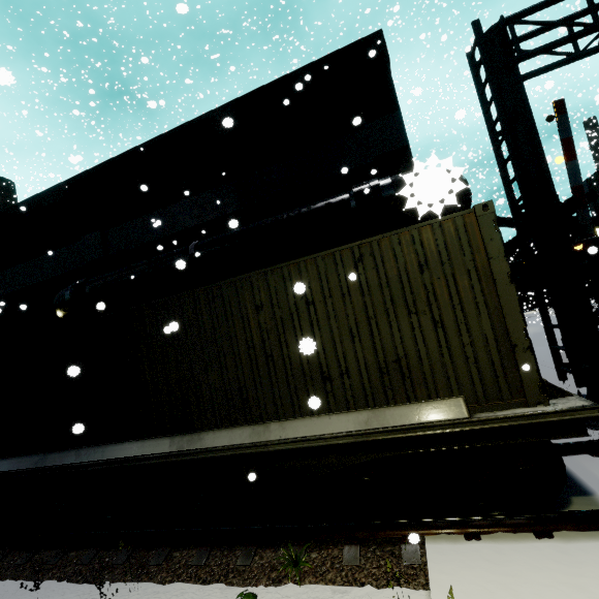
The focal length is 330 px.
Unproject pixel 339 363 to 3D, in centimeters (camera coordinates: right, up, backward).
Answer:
(58, -95, -487)

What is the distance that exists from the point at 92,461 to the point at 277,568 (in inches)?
153

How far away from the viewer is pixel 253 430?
16.8 feet

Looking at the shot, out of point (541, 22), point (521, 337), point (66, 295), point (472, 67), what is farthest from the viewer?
point (66, 295)

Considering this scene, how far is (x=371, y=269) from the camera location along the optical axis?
4.85m

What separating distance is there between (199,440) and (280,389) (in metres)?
1.64

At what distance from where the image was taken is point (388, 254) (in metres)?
4.79

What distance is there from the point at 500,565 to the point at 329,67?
1170 cm

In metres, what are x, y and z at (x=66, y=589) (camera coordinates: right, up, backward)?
(-3.58, -4.46, -4.84)

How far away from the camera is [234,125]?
1081 cm

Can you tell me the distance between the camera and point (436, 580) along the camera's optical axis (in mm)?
3515

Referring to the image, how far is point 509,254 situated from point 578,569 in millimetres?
66877

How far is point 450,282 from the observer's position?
4.50 meters

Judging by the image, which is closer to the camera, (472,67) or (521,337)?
(521,337)

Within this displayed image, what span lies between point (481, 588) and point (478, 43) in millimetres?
9789

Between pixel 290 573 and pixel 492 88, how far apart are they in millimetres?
9744

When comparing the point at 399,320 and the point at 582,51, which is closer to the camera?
the point at 399,320

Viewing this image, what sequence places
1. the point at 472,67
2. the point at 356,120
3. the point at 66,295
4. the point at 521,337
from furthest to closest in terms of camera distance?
1. the point at 66,295
2. the point at 472,67
3. the point at 521,337
4. the point at 356,120

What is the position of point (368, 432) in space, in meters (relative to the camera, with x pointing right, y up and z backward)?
(0.93, -1.82, -4.48)

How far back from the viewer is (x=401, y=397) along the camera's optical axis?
4.62 meters

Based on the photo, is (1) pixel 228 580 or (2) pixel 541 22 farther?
(2) pixel 541 22

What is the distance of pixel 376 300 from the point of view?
15.8 ft

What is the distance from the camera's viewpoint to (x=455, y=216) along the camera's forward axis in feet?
14.9
